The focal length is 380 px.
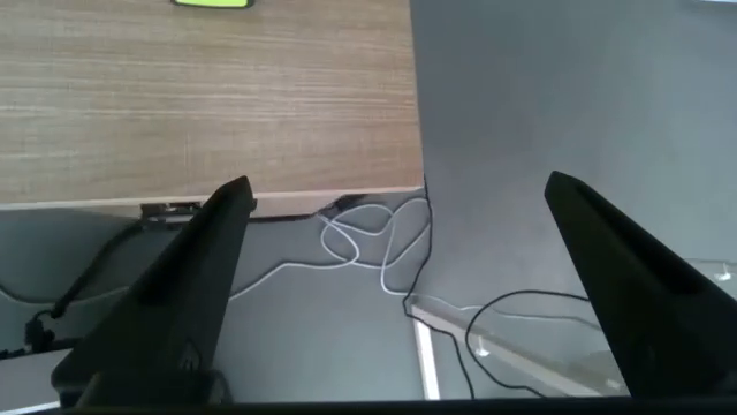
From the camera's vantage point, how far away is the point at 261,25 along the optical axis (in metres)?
0.307

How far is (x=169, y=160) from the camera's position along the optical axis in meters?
0.281

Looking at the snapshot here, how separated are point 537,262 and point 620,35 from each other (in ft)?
3.200

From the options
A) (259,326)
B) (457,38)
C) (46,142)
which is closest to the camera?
(46,142)

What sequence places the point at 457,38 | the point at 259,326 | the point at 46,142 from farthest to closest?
the point at 457,38, the point at 259,326, the point at 46,142

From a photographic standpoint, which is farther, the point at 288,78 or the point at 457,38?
the point at 457,38

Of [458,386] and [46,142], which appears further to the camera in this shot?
[458,386]

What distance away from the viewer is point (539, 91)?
4.316ft

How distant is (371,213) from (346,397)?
0.499 meters

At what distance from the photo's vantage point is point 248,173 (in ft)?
0.970

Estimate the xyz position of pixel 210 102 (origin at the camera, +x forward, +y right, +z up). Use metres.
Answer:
(0.291, -0.123, 0.081)

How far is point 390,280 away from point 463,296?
236 millimetres

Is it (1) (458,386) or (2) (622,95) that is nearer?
(1) (458,386)

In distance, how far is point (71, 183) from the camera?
0.860 ft

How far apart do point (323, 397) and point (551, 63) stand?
4.351 ft

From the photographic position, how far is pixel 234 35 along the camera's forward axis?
0.300 metres

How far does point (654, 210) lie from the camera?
138.7 centimetres

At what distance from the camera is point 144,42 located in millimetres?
281

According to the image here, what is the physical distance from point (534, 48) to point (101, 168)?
1418 mm

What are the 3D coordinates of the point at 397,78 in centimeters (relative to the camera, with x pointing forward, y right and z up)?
(33.9, 2.7, 11.5)

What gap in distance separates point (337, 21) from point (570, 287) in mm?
1219

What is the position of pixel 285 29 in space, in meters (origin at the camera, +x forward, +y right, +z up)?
(0.313, -0.069, 0.148)

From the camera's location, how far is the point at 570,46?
1370 millimetres
